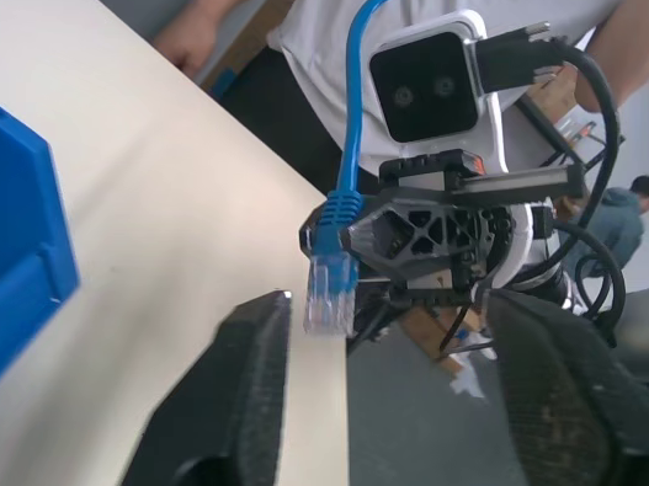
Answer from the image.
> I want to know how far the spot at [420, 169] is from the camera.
19.8 centimetres.
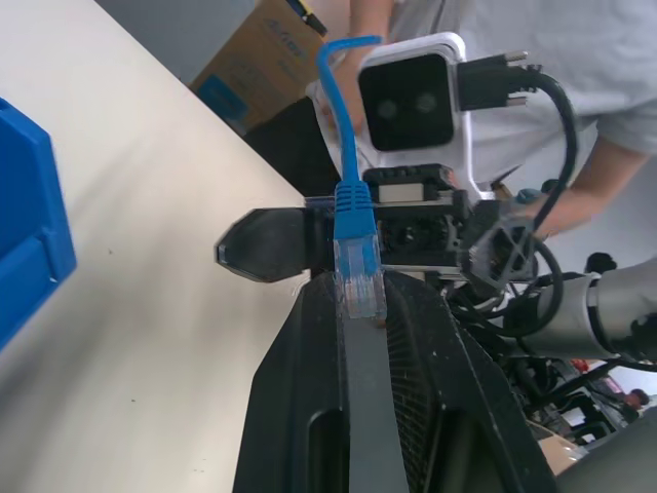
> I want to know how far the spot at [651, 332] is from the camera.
26.4 centimetres.
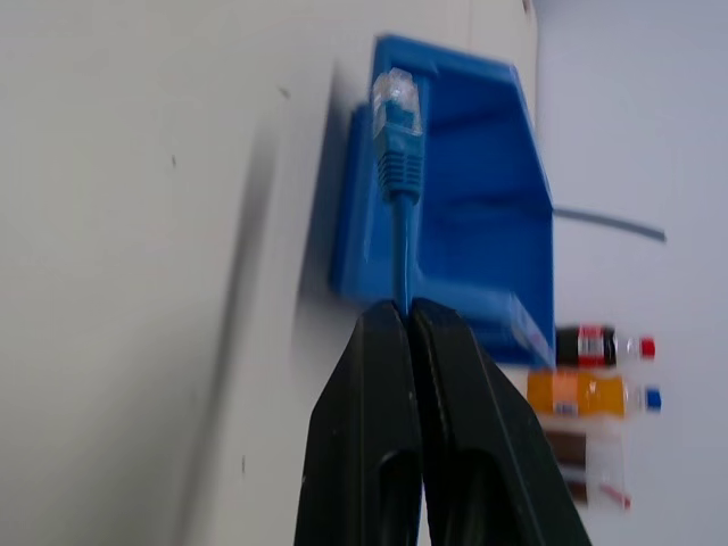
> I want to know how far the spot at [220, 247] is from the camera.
16.1 centimetres.
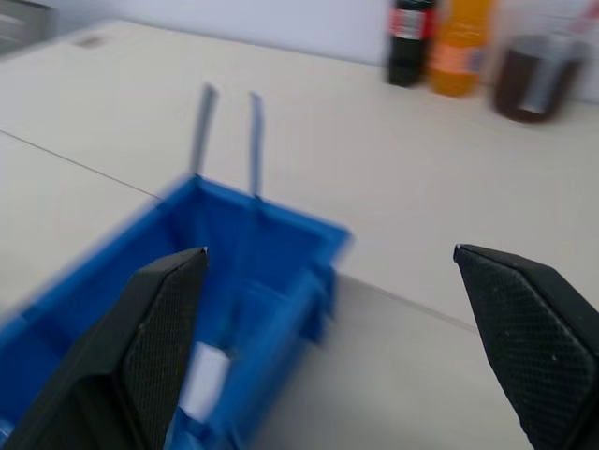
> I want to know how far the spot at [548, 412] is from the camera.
6.5 centimetres.
